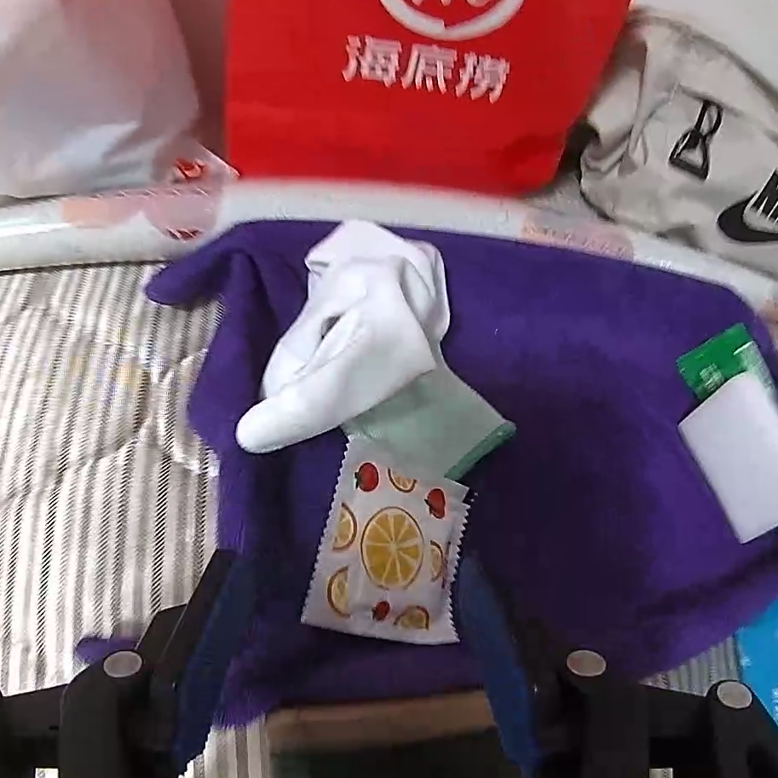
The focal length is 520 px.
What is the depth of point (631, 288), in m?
0.280
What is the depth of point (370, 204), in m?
0.253
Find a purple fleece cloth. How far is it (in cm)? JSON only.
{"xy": [596, 513], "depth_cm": 22.6}
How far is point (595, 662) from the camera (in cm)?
7.4
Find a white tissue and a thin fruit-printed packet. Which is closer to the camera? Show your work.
White tissue: pixel (738, 435), depth ≈ 22.1 cm
Thin fruit-printed packet: pixel (393, 532), depth ≈ 18.1 cm
Depths: 18.1 < 22.1
Answer: thin fruit-printed packet
